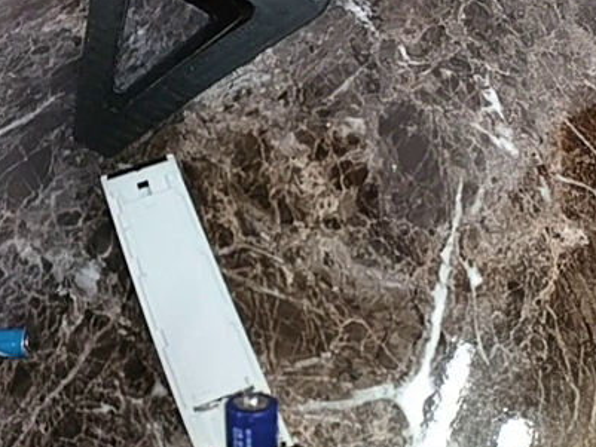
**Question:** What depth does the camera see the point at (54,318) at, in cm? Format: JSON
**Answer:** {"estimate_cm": 17.6}

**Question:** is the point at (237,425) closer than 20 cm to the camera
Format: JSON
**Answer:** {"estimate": true}

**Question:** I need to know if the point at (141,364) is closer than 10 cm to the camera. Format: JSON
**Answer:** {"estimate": false}

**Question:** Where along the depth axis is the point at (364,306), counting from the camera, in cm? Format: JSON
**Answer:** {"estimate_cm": 19.7}

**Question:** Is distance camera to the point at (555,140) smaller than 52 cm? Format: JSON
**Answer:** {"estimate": true}

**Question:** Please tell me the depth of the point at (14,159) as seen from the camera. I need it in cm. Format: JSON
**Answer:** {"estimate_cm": 20.3}

